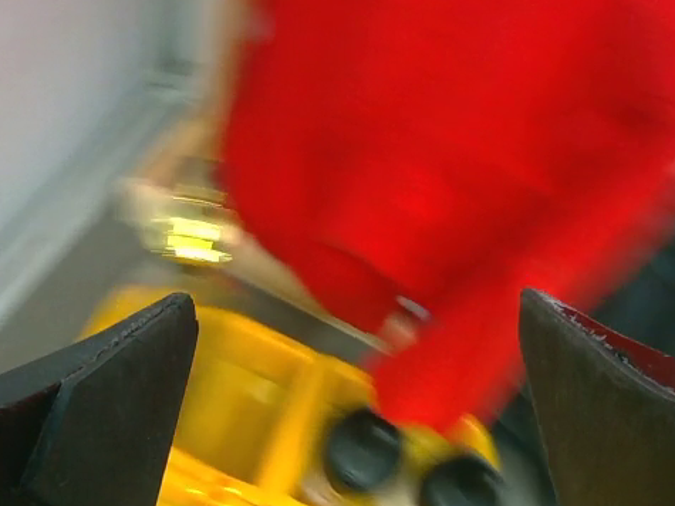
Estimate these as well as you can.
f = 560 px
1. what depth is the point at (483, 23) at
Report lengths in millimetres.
238
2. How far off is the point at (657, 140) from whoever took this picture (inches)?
7.0
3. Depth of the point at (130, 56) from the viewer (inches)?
24.9
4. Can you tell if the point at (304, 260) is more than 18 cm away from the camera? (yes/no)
Yes.
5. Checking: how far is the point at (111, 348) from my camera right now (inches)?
4.1
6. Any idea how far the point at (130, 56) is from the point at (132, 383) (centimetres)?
61.2
